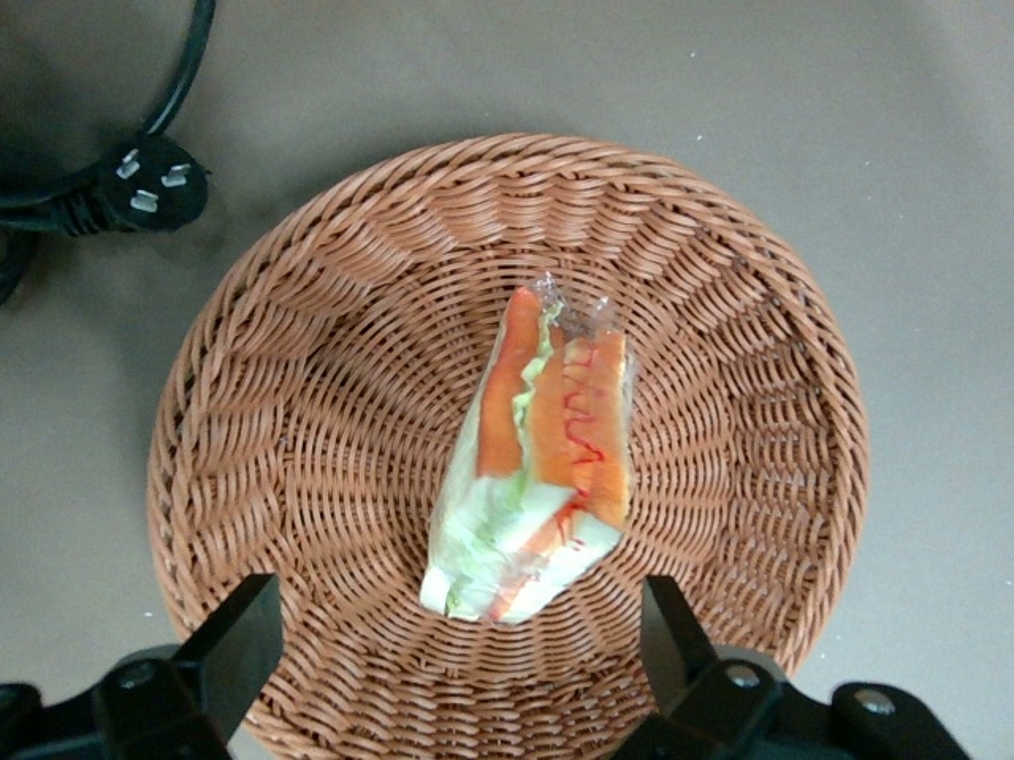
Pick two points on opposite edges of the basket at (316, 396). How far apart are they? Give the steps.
Actual size ≈ 28.6 cm
Opposite edges: (151, 447), (867, 447)
Apparent size = 867 − 151 = 716 px
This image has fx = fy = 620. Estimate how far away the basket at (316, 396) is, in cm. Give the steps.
Distance from the camera = focal length × actual size / apparent size = 620 × 28.6 / 716 = 24.8 cm
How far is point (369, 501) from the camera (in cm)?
27.7
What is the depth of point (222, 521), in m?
0.25
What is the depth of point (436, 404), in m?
0.27
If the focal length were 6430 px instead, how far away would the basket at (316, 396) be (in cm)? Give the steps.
Distance from the camera = focal length × actual size / apparent size = 6430 × 28.6 / 716 = 256.8 cm
